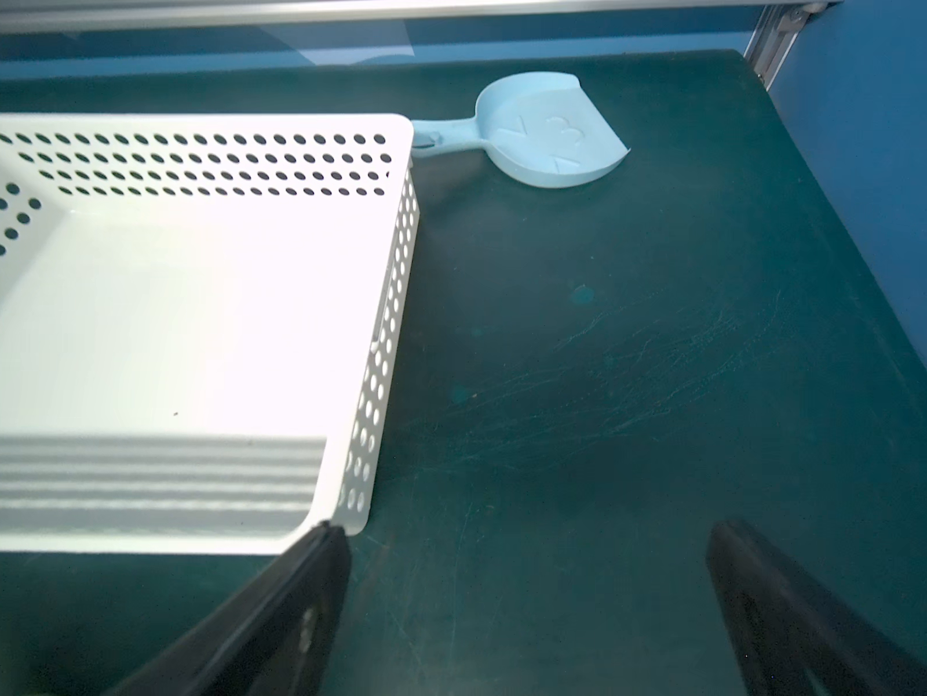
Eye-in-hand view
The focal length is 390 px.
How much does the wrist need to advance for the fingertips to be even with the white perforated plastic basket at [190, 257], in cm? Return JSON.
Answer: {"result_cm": 24.9}
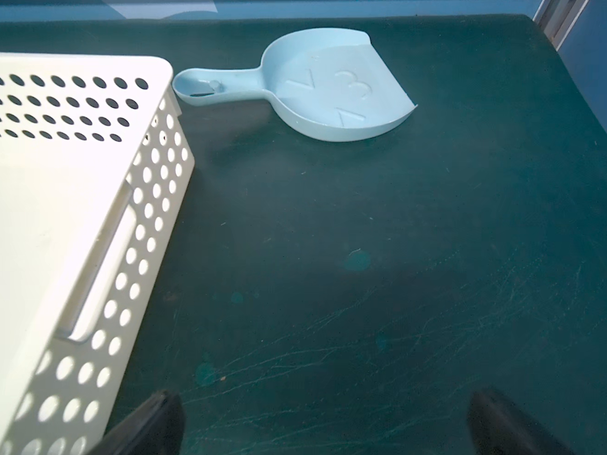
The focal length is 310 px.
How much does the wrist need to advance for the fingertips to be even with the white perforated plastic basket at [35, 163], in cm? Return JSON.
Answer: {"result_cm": 19.9}
